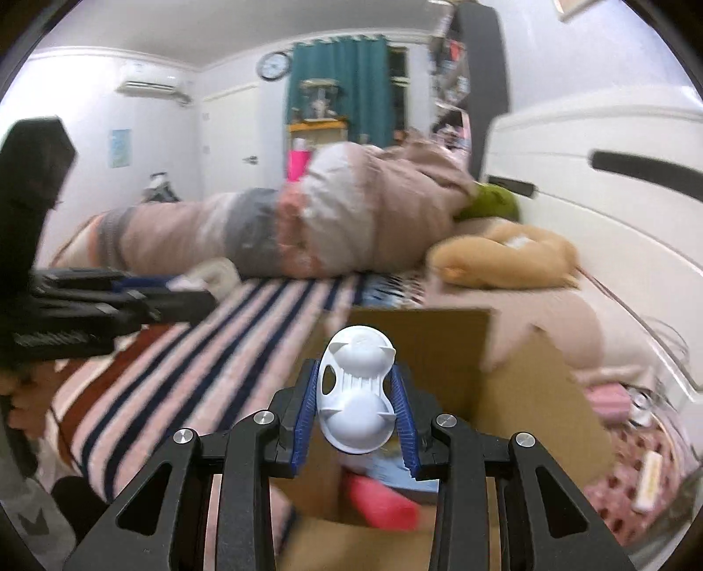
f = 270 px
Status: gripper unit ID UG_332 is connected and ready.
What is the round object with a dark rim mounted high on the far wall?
It is a wall clock.

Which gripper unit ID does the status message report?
The status message reports gripper unit ID UG_332.

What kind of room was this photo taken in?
A bedroom

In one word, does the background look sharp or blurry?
Blurry

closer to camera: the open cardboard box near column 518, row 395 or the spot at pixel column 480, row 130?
The open cardboard box near column 518, row 395 sits closer.

